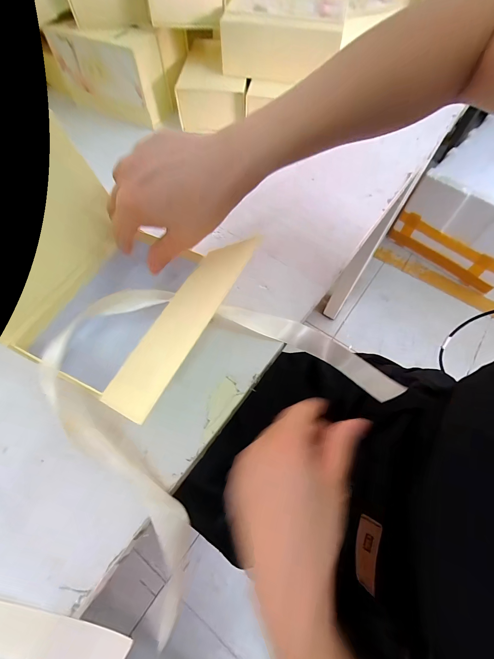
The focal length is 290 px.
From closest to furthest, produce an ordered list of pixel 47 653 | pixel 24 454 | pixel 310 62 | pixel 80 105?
1. pixel 47 653
2. pixel 24 454
3. pixel 310 62
4. pixel 80 105

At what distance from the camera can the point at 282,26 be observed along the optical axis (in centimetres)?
37.5

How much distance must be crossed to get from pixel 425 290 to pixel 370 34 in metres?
1.24

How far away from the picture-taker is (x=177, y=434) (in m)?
0.26

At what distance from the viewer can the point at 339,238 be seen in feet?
1.21

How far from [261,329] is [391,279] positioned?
45.69 inches

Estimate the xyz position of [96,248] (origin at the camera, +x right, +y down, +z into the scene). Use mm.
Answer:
(-144, -78, 277)

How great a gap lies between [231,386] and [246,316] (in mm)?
75

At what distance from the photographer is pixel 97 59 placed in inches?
16.51

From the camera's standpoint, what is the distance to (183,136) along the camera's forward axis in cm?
20.8

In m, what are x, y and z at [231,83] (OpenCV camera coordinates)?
(-0.023, -0.359, 0.423)

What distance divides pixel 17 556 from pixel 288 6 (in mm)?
679

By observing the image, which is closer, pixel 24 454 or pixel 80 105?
pixel 24 454

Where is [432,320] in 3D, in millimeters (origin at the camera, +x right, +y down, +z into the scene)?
(739, -34, 1157)

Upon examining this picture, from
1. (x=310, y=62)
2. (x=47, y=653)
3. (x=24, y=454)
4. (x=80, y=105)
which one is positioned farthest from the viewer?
(x=80, y=105)

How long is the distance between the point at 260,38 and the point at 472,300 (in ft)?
4.16

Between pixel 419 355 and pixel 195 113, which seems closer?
pixel 195 113

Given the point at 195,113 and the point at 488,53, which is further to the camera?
the point at 195,113

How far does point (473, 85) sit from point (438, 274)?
123.1 cm

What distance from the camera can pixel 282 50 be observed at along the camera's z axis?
392 mm

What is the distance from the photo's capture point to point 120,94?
446 mm

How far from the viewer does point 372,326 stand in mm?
1178

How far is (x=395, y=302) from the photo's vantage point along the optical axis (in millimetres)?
1195
